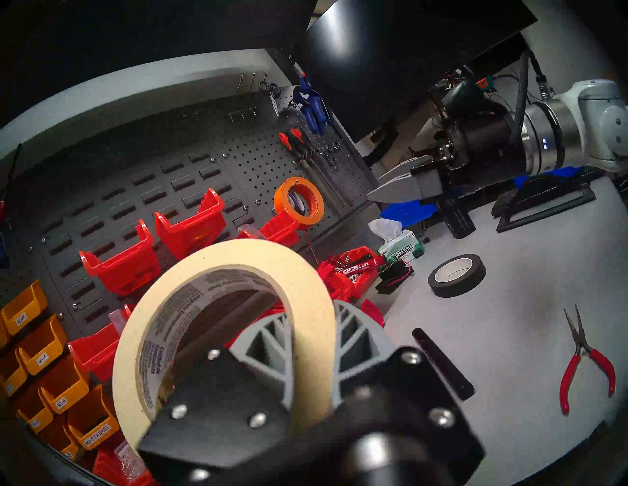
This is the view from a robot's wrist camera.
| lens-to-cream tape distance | 5.2 inches |
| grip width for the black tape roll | 4.2 inches |
